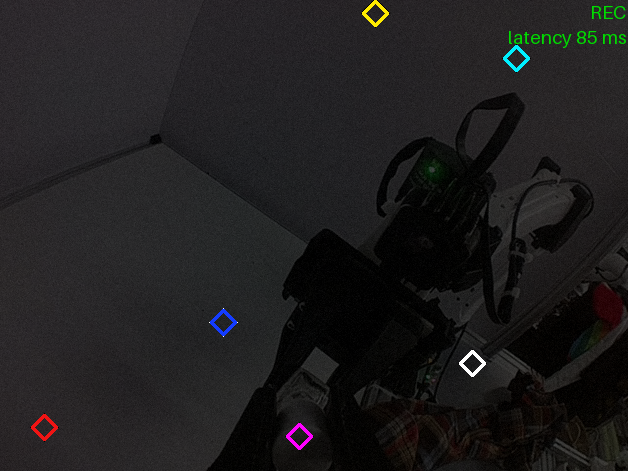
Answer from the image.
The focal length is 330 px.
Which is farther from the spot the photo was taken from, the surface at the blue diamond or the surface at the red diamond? The farther one is the surface at the blue diamond.
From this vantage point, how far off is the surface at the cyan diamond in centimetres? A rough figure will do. It's roughly 48 centimeters from the lens.
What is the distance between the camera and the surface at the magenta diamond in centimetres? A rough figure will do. 7 centimeters, roughly.
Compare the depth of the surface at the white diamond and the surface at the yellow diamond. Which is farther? Looks like the surface at the white diamond.
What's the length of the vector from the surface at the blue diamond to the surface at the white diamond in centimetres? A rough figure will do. Best guess: 60 centimeters.
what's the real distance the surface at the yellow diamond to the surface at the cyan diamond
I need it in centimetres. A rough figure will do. I'd say 28 centimeters.
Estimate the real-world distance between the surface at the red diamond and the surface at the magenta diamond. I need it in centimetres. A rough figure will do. It comes to 41 centimeters.
